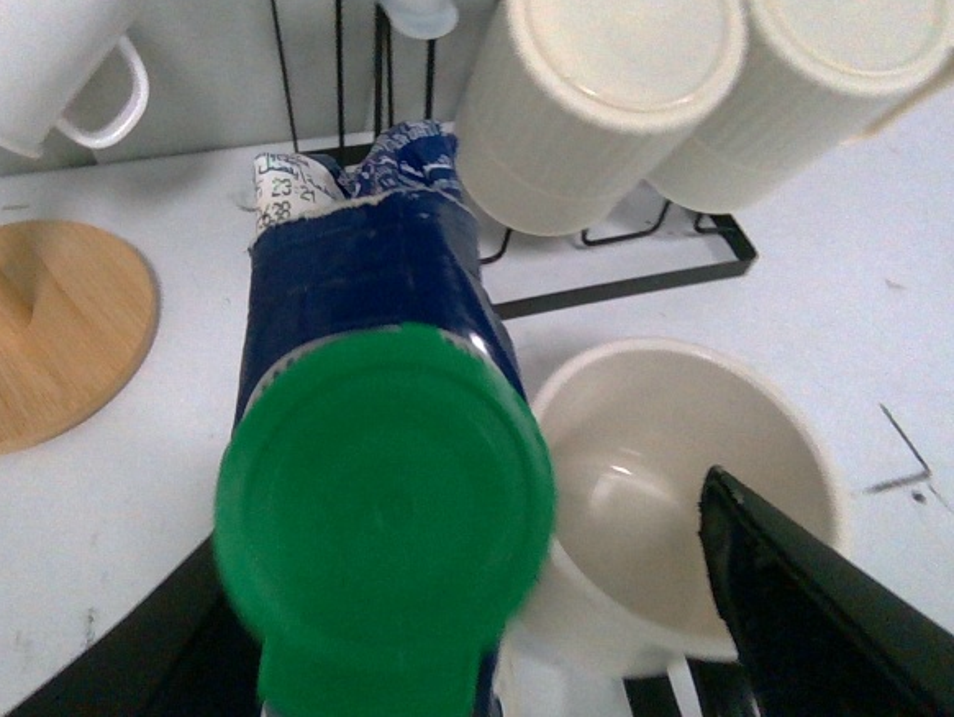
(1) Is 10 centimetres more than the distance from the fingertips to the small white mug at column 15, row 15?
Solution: no
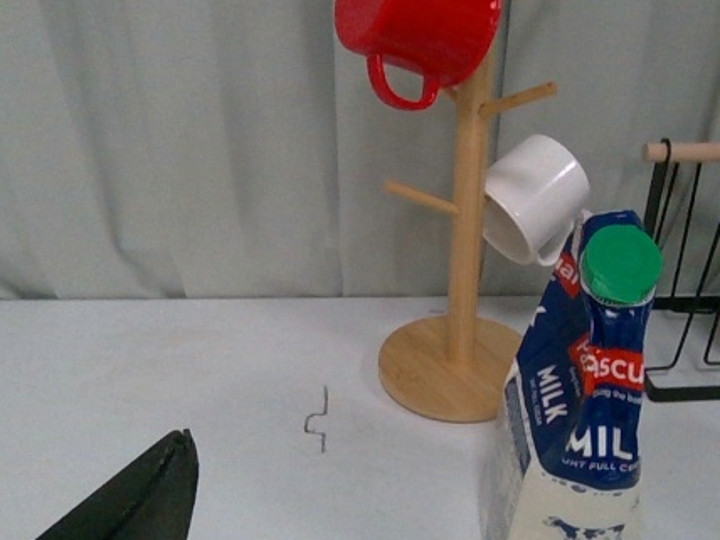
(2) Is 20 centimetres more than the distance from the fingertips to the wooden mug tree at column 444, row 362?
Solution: no
